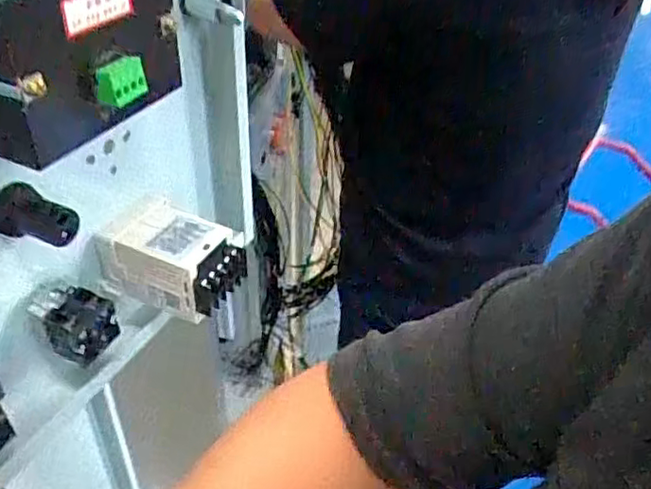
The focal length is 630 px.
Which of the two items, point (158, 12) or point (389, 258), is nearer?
point (158, 12)

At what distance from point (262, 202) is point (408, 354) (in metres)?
0.901

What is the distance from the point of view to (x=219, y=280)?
1.246ft

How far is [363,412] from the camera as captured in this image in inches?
11.61

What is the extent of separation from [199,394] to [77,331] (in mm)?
1036

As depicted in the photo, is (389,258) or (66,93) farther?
(389,258)

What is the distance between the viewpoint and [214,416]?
1.351 meters

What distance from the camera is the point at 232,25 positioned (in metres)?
0.404

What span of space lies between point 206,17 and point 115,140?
10.0 centimetres

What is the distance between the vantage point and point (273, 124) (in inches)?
46.61

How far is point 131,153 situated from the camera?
1.296 feet

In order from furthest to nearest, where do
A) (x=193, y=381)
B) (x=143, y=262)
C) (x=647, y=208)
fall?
(x=193, y=381) → (x=143, y=262) → (x=647, y=208)

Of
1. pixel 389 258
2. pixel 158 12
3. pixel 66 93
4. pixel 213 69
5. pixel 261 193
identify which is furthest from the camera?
pixel 261 193

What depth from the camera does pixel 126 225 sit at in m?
0.384

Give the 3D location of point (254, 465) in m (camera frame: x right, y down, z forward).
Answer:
(-0.031, 0.096, 0.273)

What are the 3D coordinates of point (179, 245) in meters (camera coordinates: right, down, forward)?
(-0.089, 0.001, 0.379)

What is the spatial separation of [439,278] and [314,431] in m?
0.755

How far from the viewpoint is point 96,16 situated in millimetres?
267

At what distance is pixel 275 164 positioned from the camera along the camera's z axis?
1.295 metres

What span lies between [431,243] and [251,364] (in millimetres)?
587

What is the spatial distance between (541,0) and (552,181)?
0.399m

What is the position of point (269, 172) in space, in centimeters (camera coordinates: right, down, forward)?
(-11.6, -14.9, 129.3)
